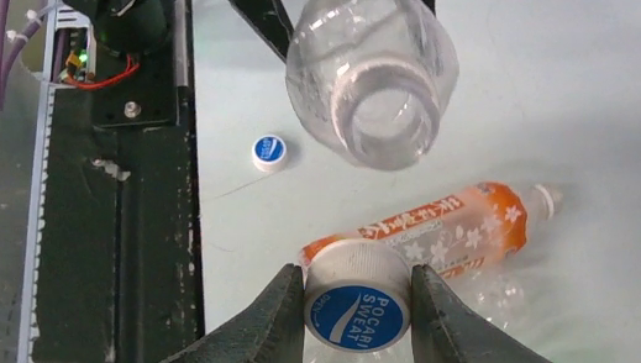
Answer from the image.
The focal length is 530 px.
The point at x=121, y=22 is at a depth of 47cm.
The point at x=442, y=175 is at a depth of 48cm.
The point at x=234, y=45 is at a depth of 53cm.
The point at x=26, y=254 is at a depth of 43cm.
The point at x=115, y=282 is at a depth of 42cm.
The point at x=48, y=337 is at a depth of 40cm.
